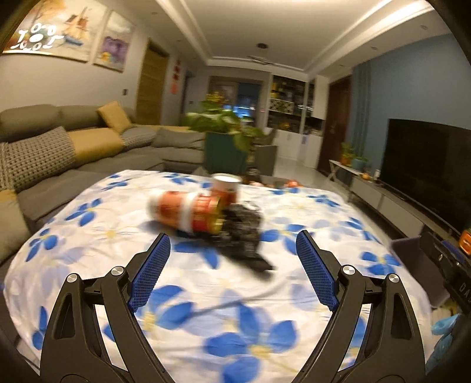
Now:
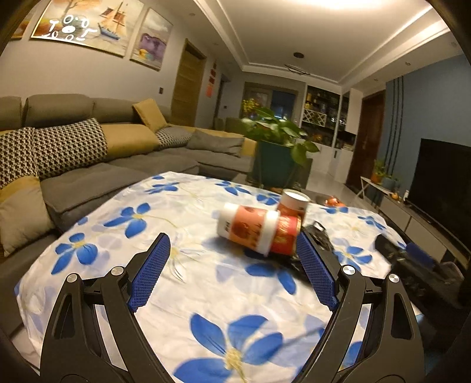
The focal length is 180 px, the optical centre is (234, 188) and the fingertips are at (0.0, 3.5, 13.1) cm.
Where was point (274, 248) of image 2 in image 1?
[195, 226]
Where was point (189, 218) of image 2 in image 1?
[130, 207]
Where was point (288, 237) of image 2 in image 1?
[204, 214]
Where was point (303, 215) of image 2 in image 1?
[235, 196]
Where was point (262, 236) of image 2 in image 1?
[182, 215]
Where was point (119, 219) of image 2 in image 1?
[76, 213]
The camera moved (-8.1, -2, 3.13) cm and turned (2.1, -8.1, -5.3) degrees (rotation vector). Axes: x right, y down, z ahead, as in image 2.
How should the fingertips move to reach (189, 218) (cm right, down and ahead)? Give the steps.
In image 1: (130, 207)
Lens distortion: too large to triangulate
Estimated depth ≈ 29.8 cm
Right of the camera ≈ -7.8 cm
Down from the camera ≈ 5.2 cm
From the fingertips = (right, down, depth) − fingertips = (-7.8, 5.2, 29.8) − (0.0, 3.5, 13.1) = (-7.8, 1.7, 16.7) cm
Would the fingertips close on that exact spot? no
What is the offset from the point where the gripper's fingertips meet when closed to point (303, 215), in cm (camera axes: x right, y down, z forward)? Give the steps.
In image 1: (235, 196)
Lens distortion: too large to triangulate
Estimated depth ≈ 31.0 cm
Right of the camera ≈ 12.6 cm
Down from the camera ≈ 5.0 cm
From the fingertips = (right, down, depth) − fingertips = (12.6, 5.0, 31.0) − (0.0, 3.5, 13.1) = (12.6, 1.5, 17.9) cm
Would the fingertips close on that exact spot? no
